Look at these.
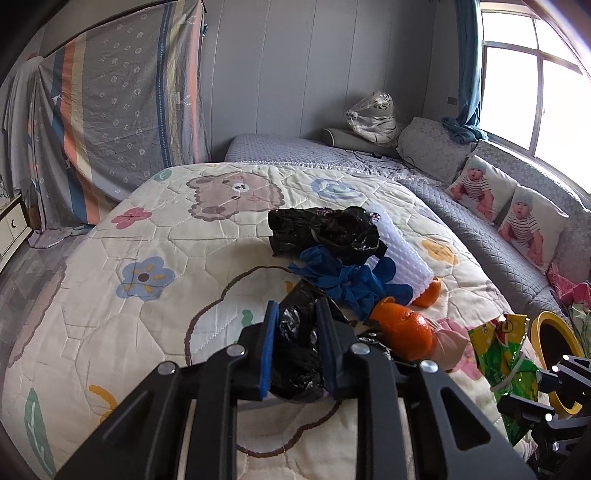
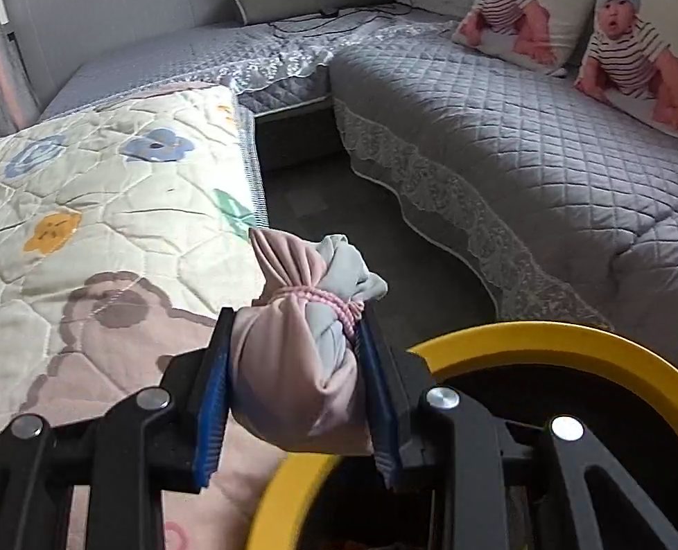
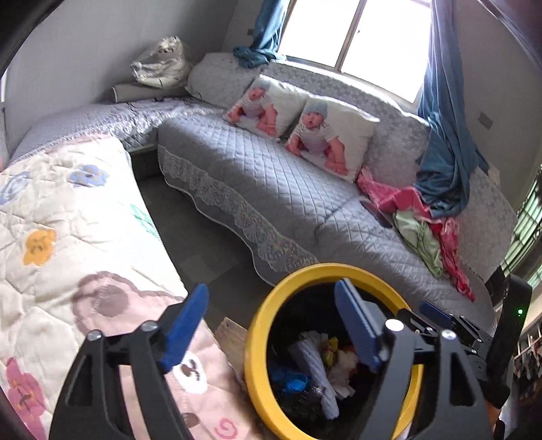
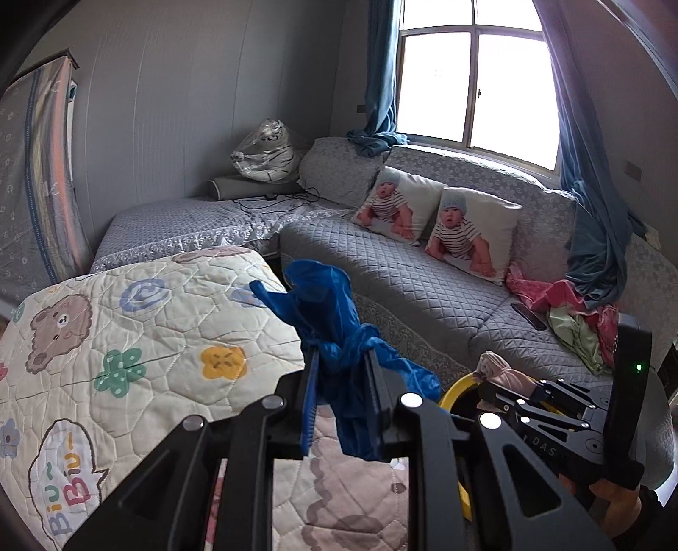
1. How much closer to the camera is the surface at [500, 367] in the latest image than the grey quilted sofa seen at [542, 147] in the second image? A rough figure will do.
38 cm
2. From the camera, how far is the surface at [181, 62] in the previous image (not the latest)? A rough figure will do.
Around 124 cm
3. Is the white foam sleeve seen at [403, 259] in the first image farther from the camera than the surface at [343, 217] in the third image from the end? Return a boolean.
False
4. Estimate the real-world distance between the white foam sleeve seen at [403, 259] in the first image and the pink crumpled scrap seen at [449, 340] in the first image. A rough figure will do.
Around 10 cm
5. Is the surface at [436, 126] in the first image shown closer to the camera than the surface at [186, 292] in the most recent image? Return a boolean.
False
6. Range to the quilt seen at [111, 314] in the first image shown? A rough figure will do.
Around 17 cm
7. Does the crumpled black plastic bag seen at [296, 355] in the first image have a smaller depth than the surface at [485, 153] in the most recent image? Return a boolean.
True
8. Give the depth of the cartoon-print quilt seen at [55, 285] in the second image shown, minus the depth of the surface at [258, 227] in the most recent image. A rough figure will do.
-93 cm
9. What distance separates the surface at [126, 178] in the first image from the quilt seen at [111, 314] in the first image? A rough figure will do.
Around 153 cm
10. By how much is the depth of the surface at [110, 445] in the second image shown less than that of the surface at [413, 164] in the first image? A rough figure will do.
163 cm
